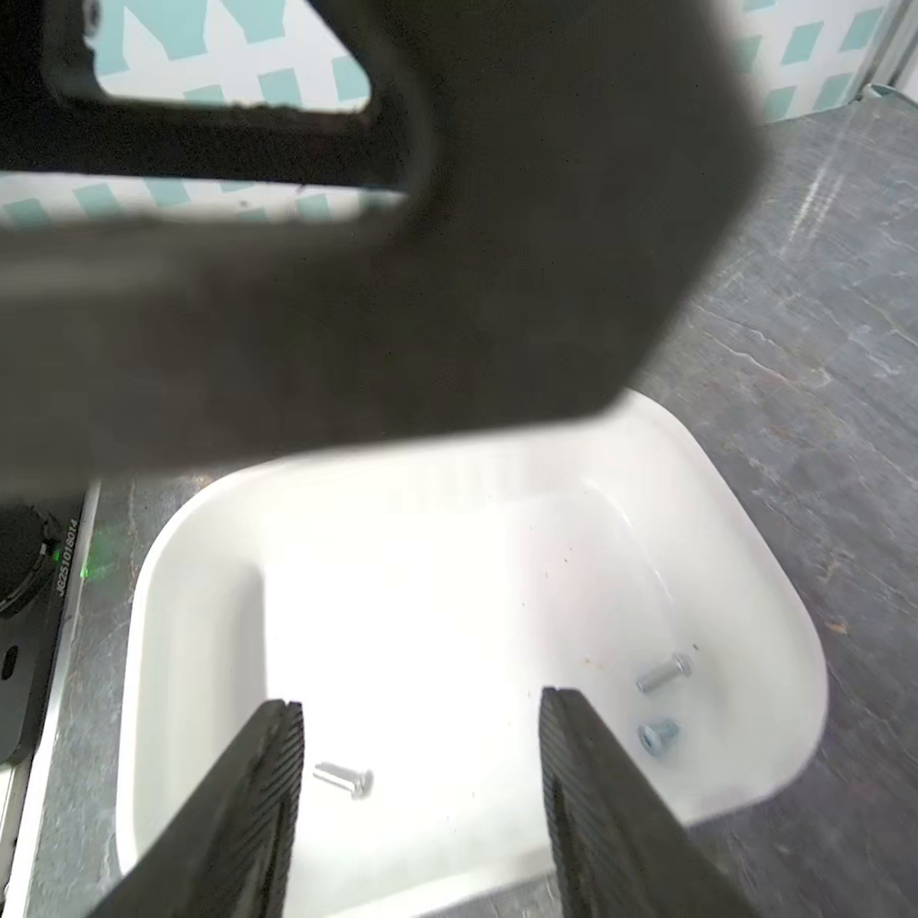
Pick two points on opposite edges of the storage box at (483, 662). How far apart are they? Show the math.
True size ≈ 25.5 cm
Edge pixels: (120, 734), (801, 600)
Apparent size = sqrt((801 - 120)^2 + (734 - 600)^2) = 694 px
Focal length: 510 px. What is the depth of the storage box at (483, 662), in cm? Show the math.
Distance = focal length * true size / apparent size = 510 * 25.5 / 694 = 18.7 cm
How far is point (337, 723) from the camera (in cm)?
23.6
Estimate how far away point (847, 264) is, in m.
0.37
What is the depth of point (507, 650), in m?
0.25
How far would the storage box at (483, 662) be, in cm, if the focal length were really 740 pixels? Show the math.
Distance = focal length * true size / apparent size = 740 * 25.5 / 694 = 27.2 cm
